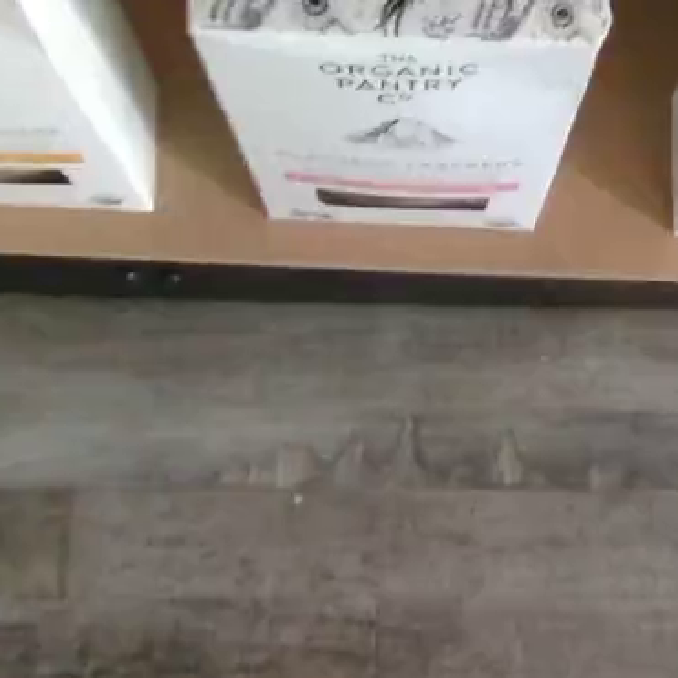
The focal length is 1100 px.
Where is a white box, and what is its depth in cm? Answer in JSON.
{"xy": [381, 106], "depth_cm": 36.1}
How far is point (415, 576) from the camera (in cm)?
54.6
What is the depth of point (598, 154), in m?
0.507
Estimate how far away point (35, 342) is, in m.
0.548
